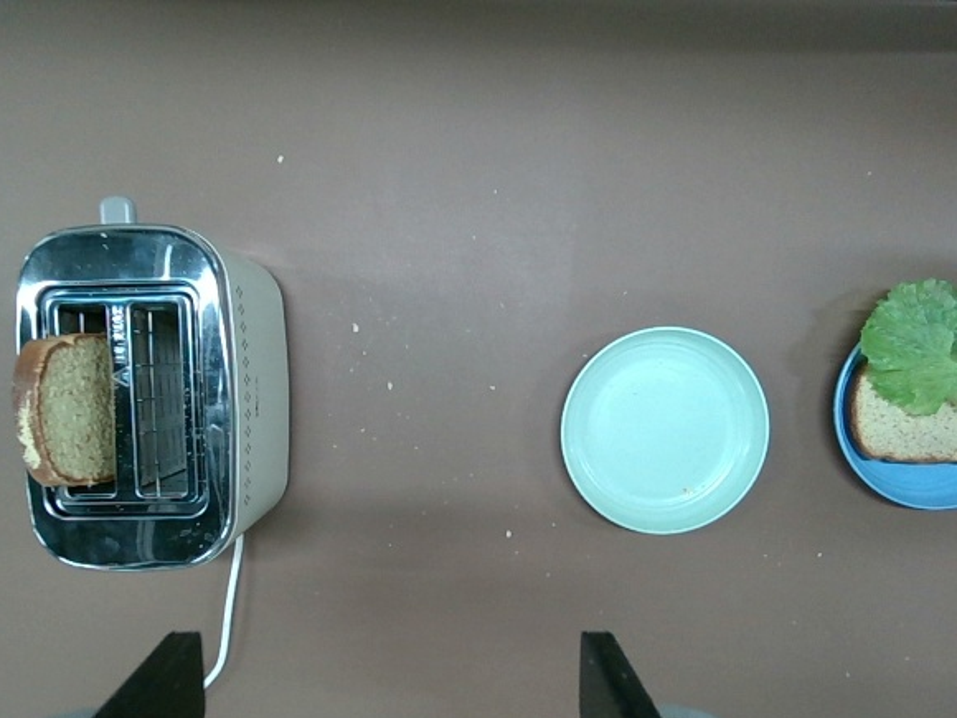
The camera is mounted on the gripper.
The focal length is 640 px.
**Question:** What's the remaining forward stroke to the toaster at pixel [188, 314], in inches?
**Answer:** Something like 11.4 inches.

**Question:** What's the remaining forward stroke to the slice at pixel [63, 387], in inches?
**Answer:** Something like 10.5 inches.

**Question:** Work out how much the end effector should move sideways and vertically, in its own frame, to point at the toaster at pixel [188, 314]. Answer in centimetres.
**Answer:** Shift 16.1 centimetres to the left and 9.9 centimetres up.

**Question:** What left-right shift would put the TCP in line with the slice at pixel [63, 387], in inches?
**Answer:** Estimate: 9.4 inches to the left.

